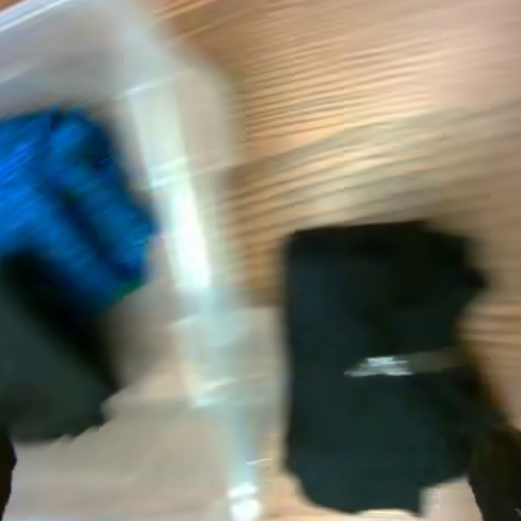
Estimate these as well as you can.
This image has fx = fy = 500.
width of the black garment at <384, 283>, in cm? Format: JSON
Answer: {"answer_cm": 10.8}
Longest visible extent of the black garment at <384, 283>, in cm? Format: JSON
Answer: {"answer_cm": 18.7}
What's the depth of the container at <148, 482> in this frame, in cm? Format: JSON
Answer: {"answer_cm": 43.0}
the blue cloth at <9, 190> vs the black garment at <384, 283>, which is further away
Format: JSON
Answer: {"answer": "blue cloth"}
